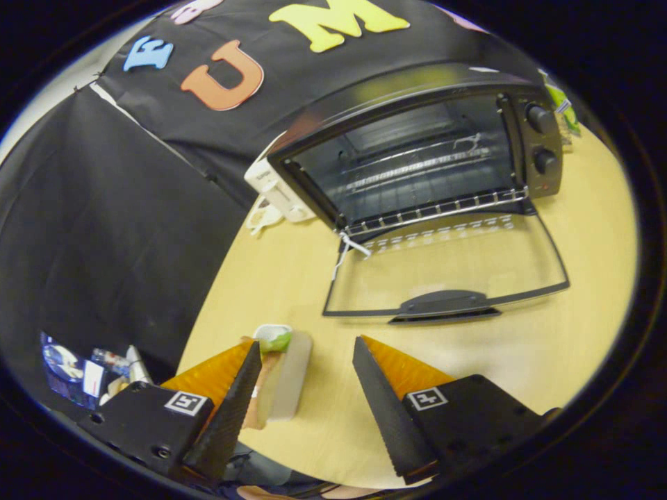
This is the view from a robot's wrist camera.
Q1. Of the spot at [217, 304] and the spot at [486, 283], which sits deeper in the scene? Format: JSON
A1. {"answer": "spot at [217, 304]"}

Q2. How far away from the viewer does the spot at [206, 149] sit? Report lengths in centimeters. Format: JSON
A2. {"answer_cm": 72.4}

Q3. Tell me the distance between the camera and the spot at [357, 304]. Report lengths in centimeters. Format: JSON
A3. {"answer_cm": 30.6}

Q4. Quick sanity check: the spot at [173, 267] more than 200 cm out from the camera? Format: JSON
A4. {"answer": false}

